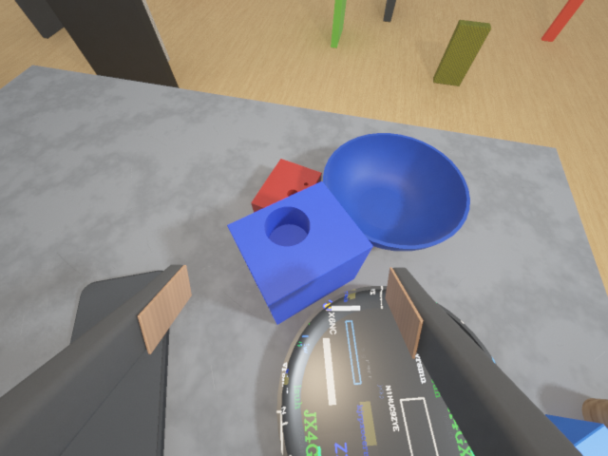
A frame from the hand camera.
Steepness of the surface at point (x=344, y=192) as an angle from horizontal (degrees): 38 degrees
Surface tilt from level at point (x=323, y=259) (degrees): 0 degrees
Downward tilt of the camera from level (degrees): 61 degrees
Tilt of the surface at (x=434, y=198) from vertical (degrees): 43 degrees
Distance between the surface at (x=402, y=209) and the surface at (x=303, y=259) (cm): 15.1 centimetres
